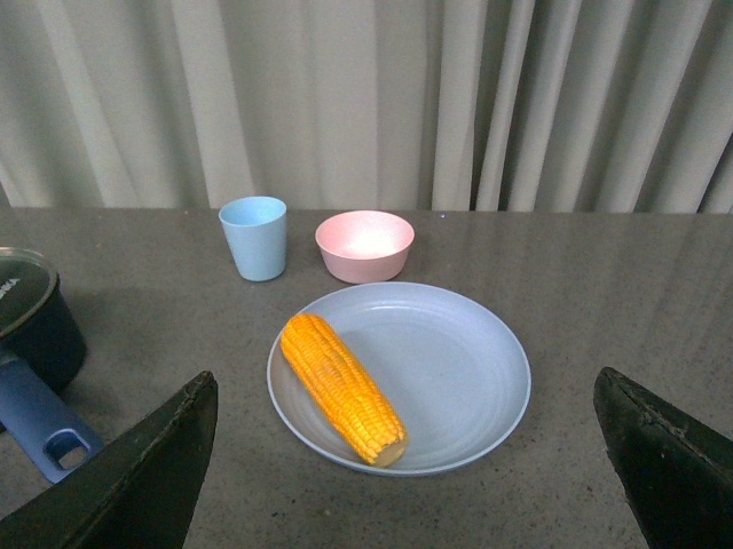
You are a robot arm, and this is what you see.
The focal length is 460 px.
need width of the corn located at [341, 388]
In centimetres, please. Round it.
5
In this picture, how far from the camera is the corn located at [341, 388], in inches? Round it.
14
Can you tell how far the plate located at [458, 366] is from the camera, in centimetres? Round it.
43
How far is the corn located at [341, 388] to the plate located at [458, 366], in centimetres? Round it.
13
